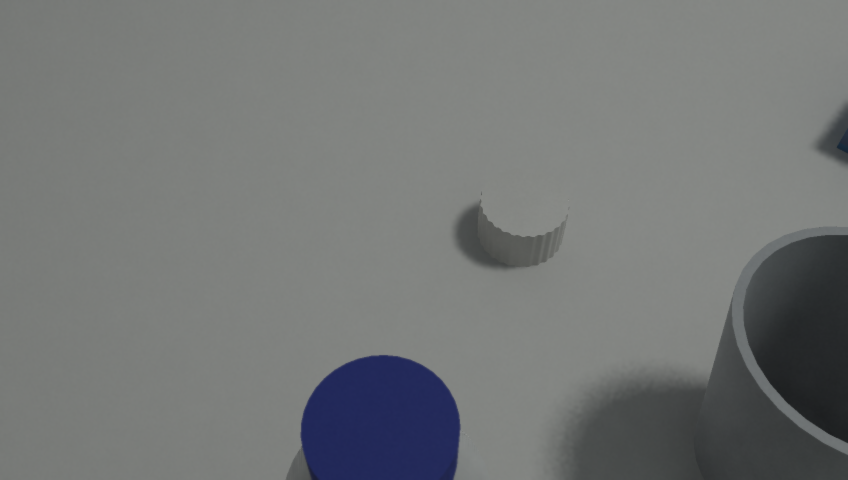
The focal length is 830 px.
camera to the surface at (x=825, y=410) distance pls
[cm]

28.7

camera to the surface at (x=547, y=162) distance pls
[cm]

36.6

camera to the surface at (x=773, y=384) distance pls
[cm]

29.3

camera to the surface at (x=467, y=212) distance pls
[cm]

34.9

